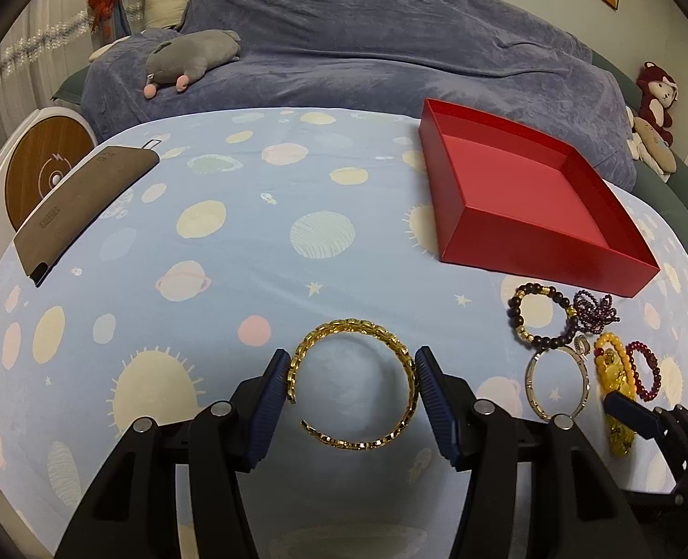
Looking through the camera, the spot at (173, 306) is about 15.9 cm away.
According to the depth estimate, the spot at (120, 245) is 18.9 cm from the camera.
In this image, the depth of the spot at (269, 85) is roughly 66.5 cm.
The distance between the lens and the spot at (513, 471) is 4.5 cm.
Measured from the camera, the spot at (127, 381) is 12.5 cm away.
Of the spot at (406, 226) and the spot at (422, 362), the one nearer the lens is the spot at (422, 362).
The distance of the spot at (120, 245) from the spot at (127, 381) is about 12.8 cm.
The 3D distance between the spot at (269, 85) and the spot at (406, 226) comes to 74.3 cm.
